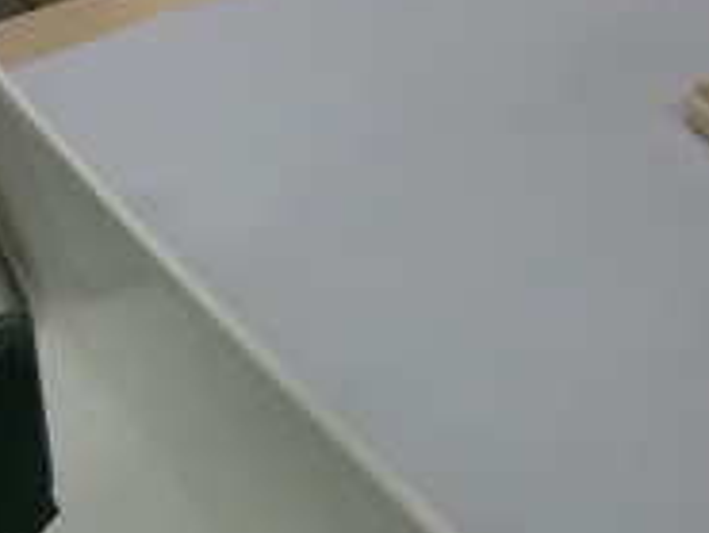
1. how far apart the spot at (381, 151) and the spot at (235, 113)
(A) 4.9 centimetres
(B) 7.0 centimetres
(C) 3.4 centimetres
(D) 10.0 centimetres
(B)
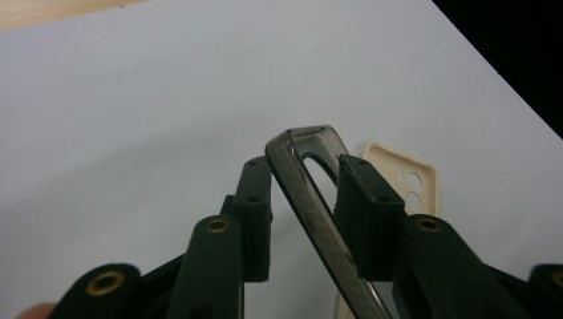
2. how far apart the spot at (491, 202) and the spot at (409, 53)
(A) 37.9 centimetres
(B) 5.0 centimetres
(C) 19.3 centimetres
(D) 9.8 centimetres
(C)
